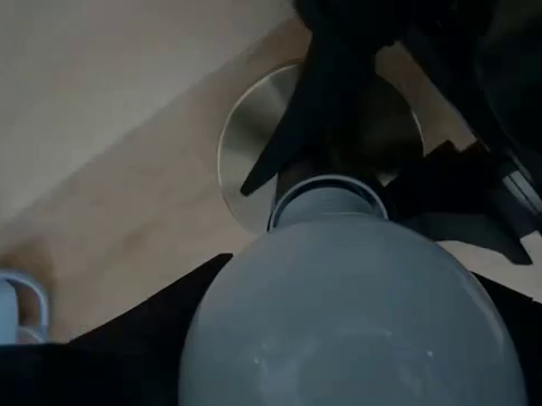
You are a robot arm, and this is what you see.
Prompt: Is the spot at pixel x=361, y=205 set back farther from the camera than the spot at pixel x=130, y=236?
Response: no

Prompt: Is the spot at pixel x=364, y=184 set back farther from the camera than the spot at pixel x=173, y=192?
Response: no

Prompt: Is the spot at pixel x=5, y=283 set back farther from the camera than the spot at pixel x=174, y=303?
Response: yes

